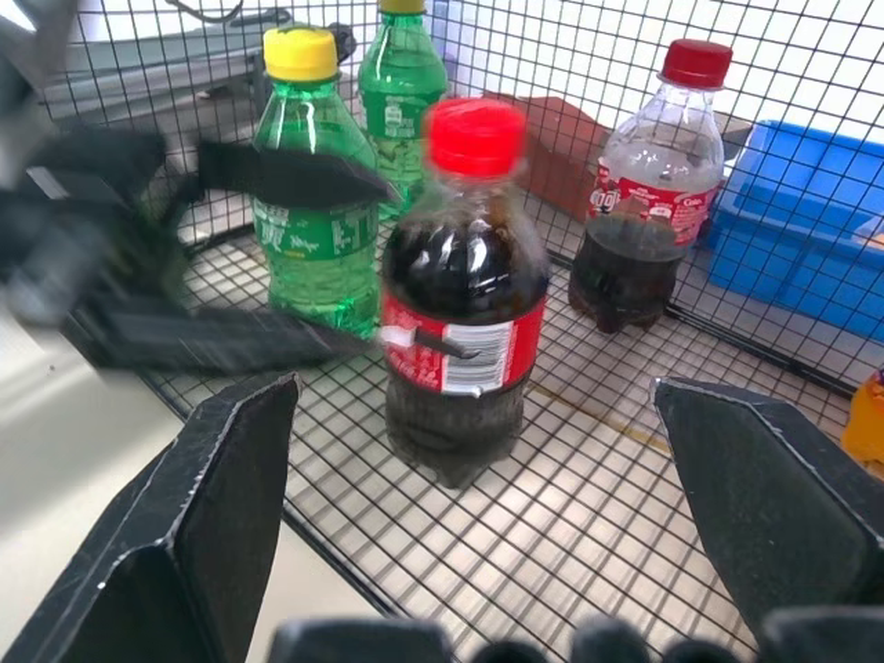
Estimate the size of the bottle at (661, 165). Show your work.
Physical span ~ 16.6 cm
Edges: (597, 326), (711, 43)
Apparent span = sqrt((711 - 597)**2 + (326 - 43)**2) = 305 px
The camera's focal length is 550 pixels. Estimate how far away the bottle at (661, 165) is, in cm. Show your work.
Depth = focal length * physical span / apparent span = 550 * 16.6 / 305 = 29.9 cm
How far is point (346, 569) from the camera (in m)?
0.221
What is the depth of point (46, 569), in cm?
21.5
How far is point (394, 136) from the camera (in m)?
0.373
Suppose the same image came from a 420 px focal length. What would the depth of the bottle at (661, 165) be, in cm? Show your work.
Depth = focal length * physical span / apparent span = 420 * 16.6 / 305 = 22.9 cm
